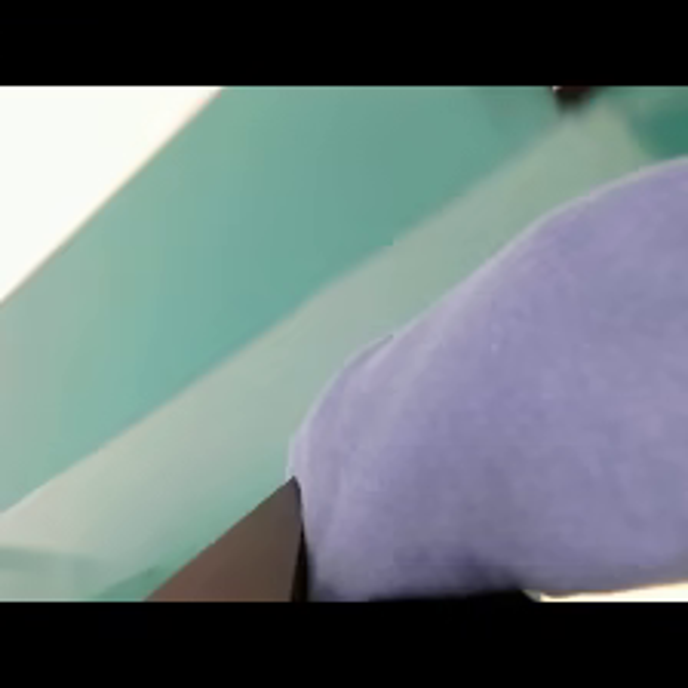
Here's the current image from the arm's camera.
Between the surface at (136,127) and the surface at (213,287), the lens is nearest to the surface at (213,287).
The camera is separated from the surface at (268,271) by sixty-two centimetres.
Seen from the camera, the surface at (268,176) lies at a depth of sixty-six centimetres.
The surface at (314,121) sits sixty-four centimetres from the camera.
Measured from the camera, the surface at (259,228) is sixty-five centimetres away.
The surface at (330,231) appears at a camera distance of fifty-nine centimetres.
